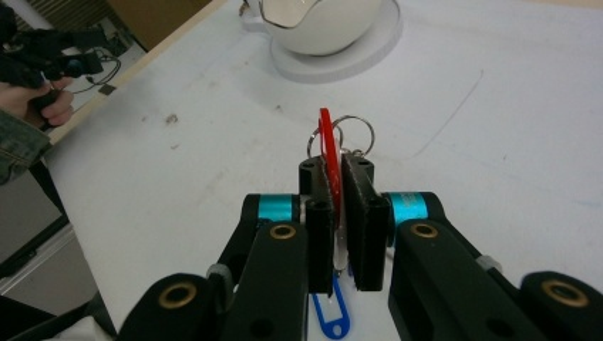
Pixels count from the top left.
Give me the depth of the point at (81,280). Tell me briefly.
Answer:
Maybe 114.8 cm.
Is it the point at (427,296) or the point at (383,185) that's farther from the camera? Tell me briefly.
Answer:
Probably the point at (383,185).
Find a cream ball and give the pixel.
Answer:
I don't see the cream ball anywhere in the frame.
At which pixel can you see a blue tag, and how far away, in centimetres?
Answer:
(330,313), 21.6 cm
